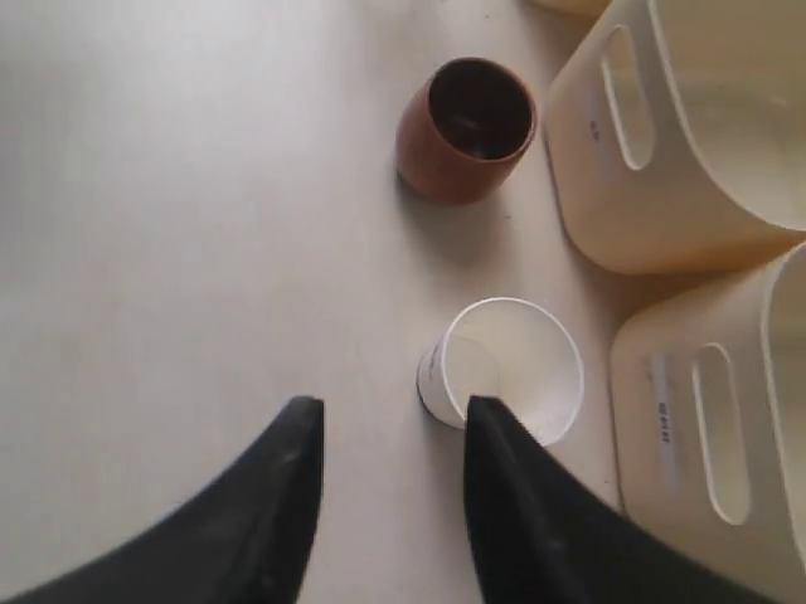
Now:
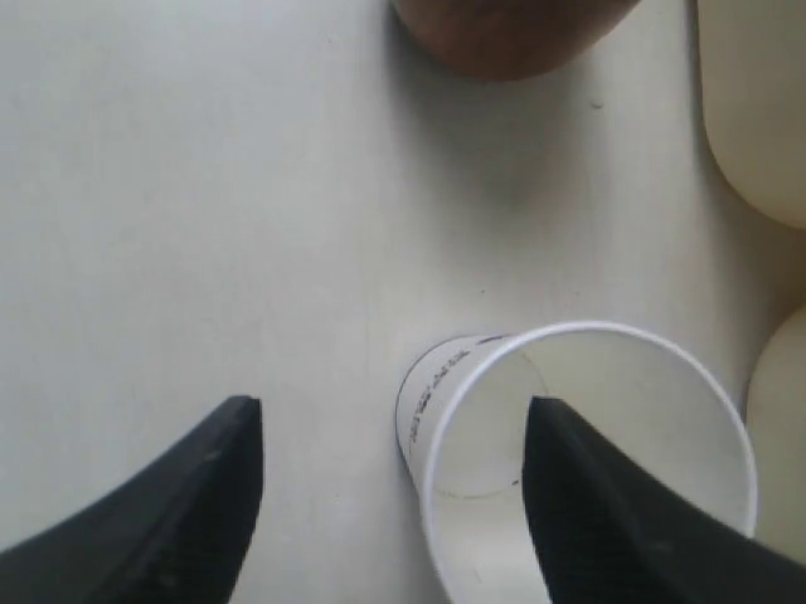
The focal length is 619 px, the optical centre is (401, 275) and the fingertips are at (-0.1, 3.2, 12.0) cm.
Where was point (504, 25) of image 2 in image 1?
[453, 179]
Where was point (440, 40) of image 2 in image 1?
[424, 186]
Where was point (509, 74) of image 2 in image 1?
[458, 202]
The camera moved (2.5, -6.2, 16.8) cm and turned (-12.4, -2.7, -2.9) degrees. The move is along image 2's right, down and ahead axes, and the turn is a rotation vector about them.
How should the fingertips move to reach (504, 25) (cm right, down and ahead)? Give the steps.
Same point in image 1: (453, 179)
Lens distortion: small, but there's too little parallax to triangulate reliably
Depth by eye ≈ 16.1 cm
Right of the camera = (x − centre x) × depth ÷ focal length = (504 − 401) × 16.1 ÷ 619 = 2.7 cm
Down from the camera = (y − centre y) × depth ÷ focal length = (25 − 275) × 16.1 ÷ 619 = -6.5 cm
Offset = (right, down, depth) − fingertips = (2.7, -6.5, 16.1) − (-0.1, 3.2, 12.0) = (2.8, -9.7, 4.1) cm
Between the fingers? no
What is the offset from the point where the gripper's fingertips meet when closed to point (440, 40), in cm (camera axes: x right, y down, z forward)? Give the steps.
Same point in image 1: (424, 186)
Lens distortion: small, but there's too little parallax to triangulate reliably
Depth by eye ≈ 18.1 cm
Right of the camera = (x − centre x) × depth ÷ focal length = (440 − 401) × 18.1 ÷ 619 = 1.1 cm
Down from the camera = (y − centre y) × depth ÷ focal length = (40 − 275) × 18.1 ÷ 619 = -6.9 cm
Offset = (right, down, depth) − fingertips = (1.1, -6.9, 18.1) − (-0.1, 3.2, 12.0) = (1.2, -10.1, 6.1) cm
Between the fingers? no
